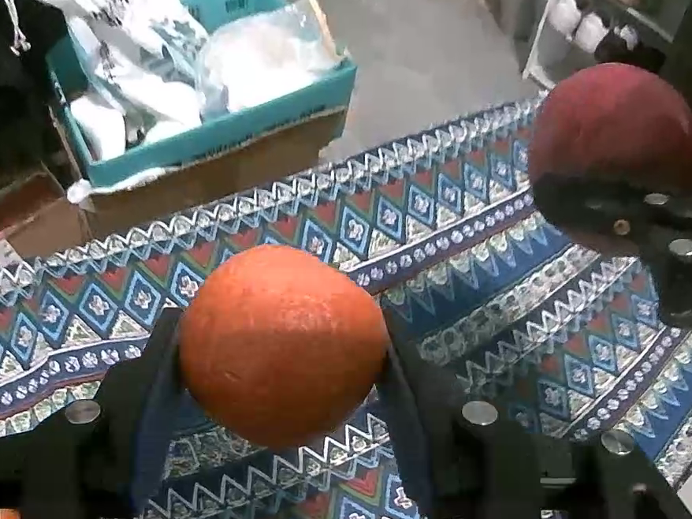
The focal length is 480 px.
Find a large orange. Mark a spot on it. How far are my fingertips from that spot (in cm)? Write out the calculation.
Where the fingertips would meet: pixel (276, 320), depth ≈ 13.1 cm
Large orange: pixel (282, 344), depth ≈ 8.9 cm
Ahead = object depth - fingertip depth = 8.9 - 13.1 = -4.2 cm
Right of the fingertips ≈ 0.1 cm
Down from the fingertips ≈ -0.6 cm
Total distance = sqrt(ahead^2 + right^2 + down^2) = sqrt((-4.2)^2 + 0.1^2 + (-0.6)^2) = 4.2 cm
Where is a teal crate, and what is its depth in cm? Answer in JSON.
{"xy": [212, 9], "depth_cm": 70.1}
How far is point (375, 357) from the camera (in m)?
0.10
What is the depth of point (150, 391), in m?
0.08
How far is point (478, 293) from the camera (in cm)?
37.6
